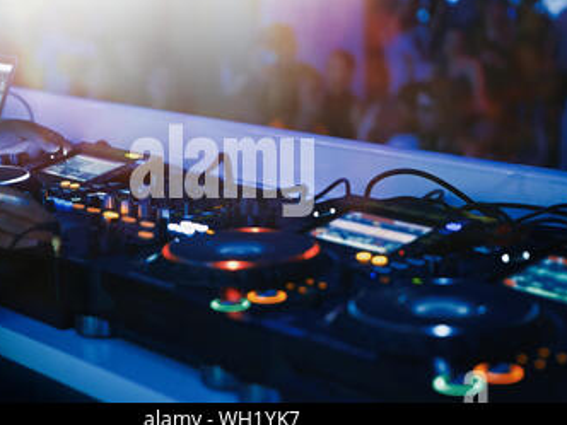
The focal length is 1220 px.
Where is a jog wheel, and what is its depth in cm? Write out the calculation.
Pixel: (443, 320)
Opposite edges: (340, 318), (543, 323)
Apparent size = √((543 − 340)² + (323 − 318)²) = 203 px
Physical size ≈ 20.6 cm
Distance from the camera = focal length × physical size / apparent size = 1220 × 20.6 / 203 = 123.8 cm
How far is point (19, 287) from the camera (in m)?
1.574
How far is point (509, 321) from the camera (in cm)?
122.6
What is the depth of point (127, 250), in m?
1.518
